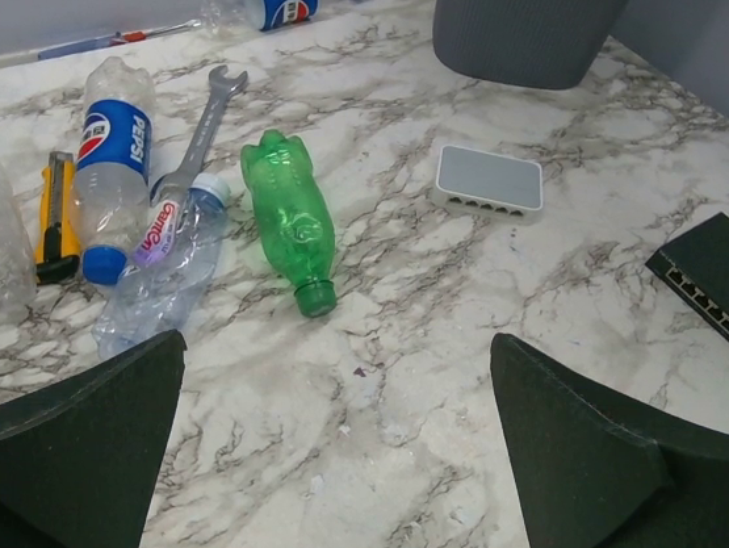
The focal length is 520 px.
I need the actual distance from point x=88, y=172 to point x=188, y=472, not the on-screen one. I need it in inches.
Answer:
approx. 9.9 in
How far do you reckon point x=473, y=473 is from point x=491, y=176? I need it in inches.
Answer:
approx. 11.0 in
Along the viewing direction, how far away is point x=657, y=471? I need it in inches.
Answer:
approx. 2.7 in
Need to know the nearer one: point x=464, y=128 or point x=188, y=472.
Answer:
point x=188, y=472
